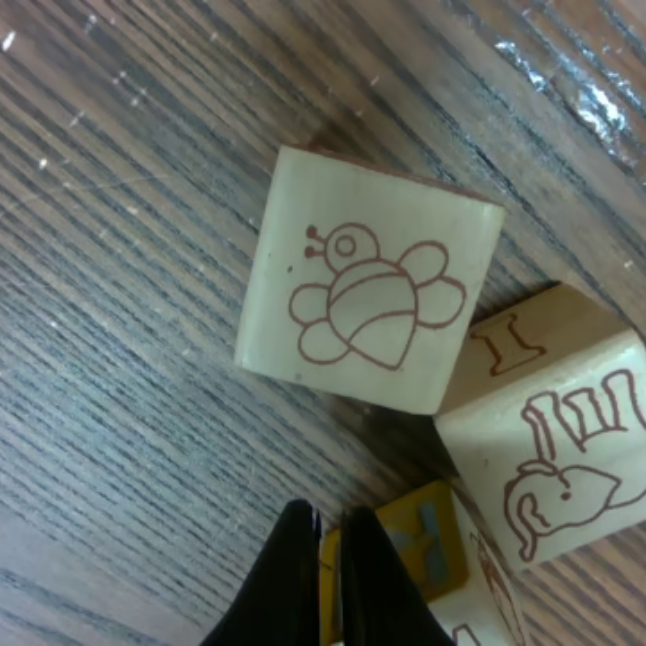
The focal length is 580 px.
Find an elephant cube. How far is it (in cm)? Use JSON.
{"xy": [575, 447], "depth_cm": 8.2}
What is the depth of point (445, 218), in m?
0.073
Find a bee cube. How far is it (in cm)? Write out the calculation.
Pixel: (368, 284)
Opposite edges: (339, 393), (394, 174)
Size in the image = √((394 - 339)² + (393 - 174)²) = 226 px
Physical size ≈ 3.0 cm
Depth = focal length × physical size / size in the image = 580 × 3.0 / 226 = 7.7 cm
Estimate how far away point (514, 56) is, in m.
0.095
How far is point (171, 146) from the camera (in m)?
0.100
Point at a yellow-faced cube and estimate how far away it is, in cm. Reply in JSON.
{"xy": [426, 537], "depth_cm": 10.5}
